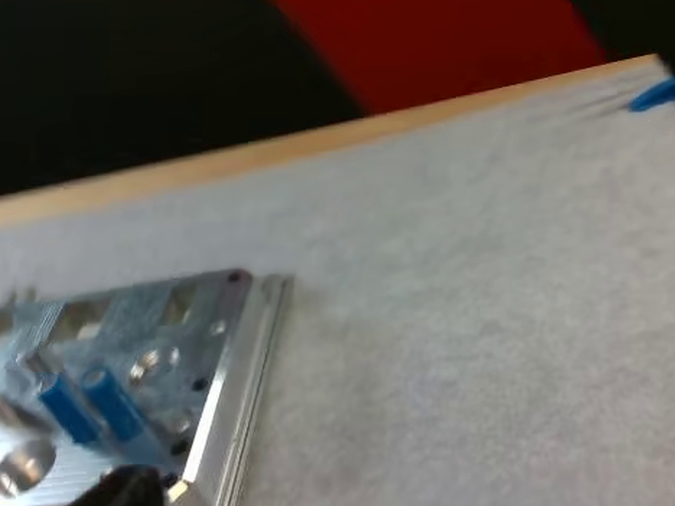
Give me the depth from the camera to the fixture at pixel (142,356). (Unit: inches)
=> I'd estimate 22.4 in.
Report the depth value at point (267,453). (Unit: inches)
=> Somewhere near 21.6 in.
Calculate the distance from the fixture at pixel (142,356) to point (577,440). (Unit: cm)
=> Roughly 27.5 cm.
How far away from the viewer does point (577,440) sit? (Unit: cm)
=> It's roughly 48.2 cm from the lens.
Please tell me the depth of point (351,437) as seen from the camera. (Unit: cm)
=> Its depth is about 53.8 cm.
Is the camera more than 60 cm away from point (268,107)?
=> yes
